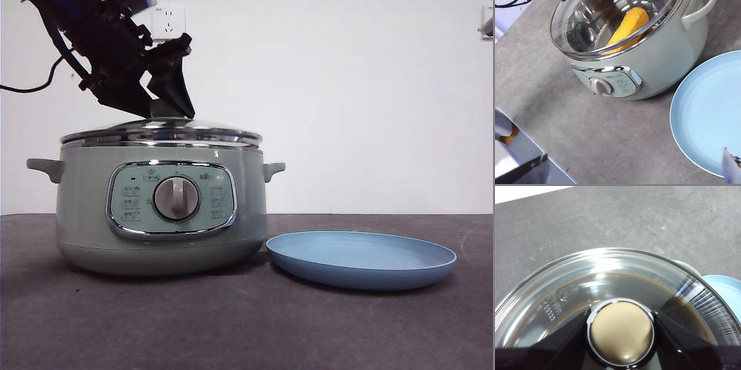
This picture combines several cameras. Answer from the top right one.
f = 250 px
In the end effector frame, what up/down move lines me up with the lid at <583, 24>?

5.7 centimeters up

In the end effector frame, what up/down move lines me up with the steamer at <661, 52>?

2.5 centimeters up

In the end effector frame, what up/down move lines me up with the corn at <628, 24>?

5.8 centimeters up

